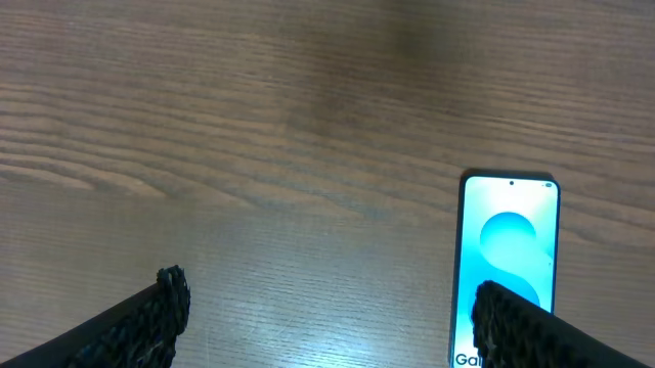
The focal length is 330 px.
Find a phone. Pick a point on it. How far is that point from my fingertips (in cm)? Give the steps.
Where the fingertips would meet: at (326, 301), depth ≈ 9.5 cm
Phone: at (508, 213), depth ≈ 25.7 cm
Ahead = object depth − fingertip depth = 25.7 − 9.5 = 16.2 cm
Right of the fingertips ≈ 13.9 cm
Down from the fingertips ≈ -1.1 cm
Total distance = √(ahead² + right² + down²) = √(16.2² + 13.9² + (-1.1)²) = 21.4 cm
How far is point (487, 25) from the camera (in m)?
0.269
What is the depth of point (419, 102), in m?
0.268
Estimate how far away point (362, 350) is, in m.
0.266
